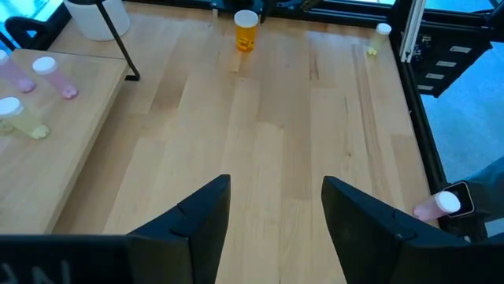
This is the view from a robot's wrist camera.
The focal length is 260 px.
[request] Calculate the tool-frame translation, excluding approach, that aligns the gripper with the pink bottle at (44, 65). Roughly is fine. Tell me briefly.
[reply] Move 29 centimeters to the left and 4 centimeters up.
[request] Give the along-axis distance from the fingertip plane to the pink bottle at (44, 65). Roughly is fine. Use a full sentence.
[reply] Moving straight along its axis, the tool tip reaches the level of the pink bottle at (44, 65) after 25 centimeters.
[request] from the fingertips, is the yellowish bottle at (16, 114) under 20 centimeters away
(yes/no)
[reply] no
